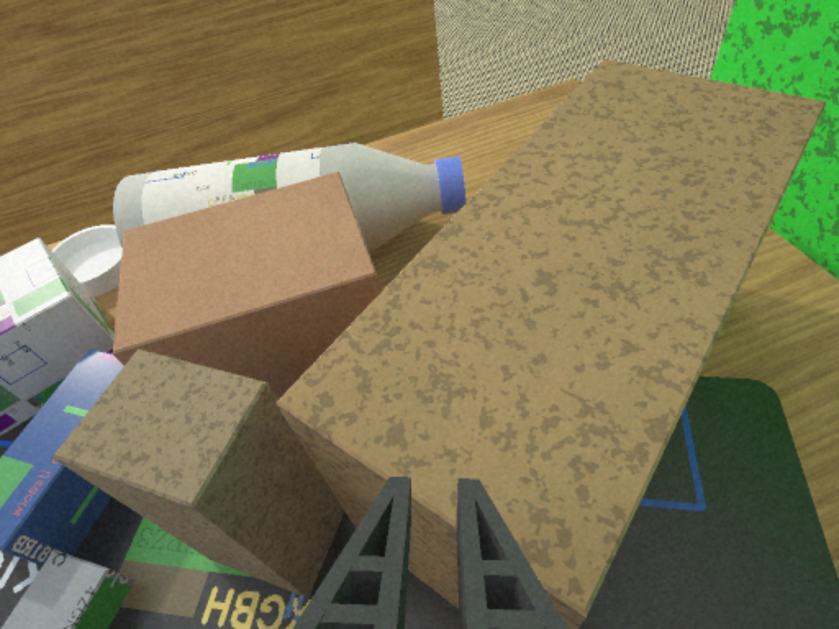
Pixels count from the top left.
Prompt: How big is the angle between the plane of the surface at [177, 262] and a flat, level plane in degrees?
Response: 0 degrees

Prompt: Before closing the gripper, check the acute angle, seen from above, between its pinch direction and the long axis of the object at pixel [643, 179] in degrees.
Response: 56 degrees

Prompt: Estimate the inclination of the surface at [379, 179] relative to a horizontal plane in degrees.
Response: 40 degrees

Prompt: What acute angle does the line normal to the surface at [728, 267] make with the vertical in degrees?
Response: 0 degrees

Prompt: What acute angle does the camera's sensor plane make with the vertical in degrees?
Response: 50 degrees

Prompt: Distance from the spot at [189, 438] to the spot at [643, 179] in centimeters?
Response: 15.1 centimeters

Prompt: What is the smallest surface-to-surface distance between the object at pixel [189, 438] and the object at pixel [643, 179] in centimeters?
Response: 0.8 centimeters

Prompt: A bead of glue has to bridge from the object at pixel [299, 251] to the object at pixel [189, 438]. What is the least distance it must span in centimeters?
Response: 2.6 centimeters

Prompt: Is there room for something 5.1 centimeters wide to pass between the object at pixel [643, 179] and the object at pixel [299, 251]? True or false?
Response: false

